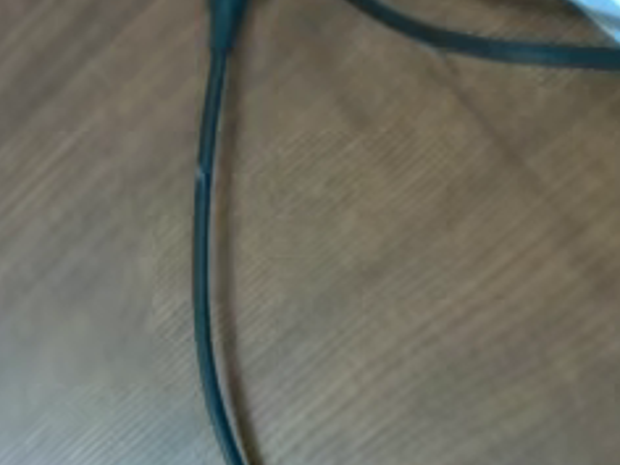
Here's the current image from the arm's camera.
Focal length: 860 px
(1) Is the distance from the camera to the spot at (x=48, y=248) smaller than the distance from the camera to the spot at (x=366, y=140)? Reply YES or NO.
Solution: NO
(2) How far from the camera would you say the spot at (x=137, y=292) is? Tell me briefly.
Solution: About 9.0 inches.
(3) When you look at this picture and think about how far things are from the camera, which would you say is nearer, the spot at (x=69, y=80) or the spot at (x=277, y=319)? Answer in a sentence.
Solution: The nearer one is the spot at (x=277, y=319).
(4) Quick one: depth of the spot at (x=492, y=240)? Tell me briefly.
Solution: Maybe 7.6 inches.
